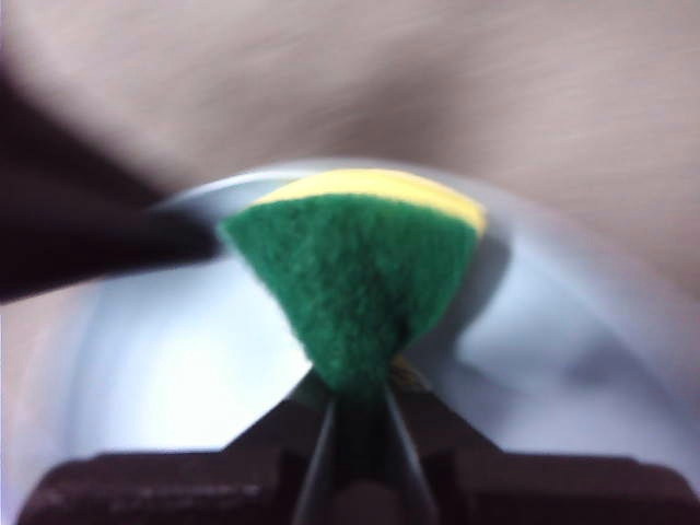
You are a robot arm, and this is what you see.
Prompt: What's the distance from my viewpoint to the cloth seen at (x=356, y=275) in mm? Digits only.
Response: 119

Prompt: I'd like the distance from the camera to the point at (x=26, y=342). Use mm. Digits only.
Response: 272

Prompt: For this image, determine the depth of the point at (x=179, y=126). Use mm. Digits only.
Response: 317

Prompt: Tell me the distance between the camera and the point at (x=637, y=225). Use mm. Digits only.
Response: 247

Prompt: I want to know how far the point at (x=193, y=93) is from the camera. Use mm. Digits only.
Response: 322

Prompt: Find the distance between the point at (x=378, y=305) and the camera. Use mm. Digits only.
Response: 118

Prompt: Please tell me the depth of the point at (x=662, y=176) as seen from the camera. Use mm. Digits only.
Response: 250

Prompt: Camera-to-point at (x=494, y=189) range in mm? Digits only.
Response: 261

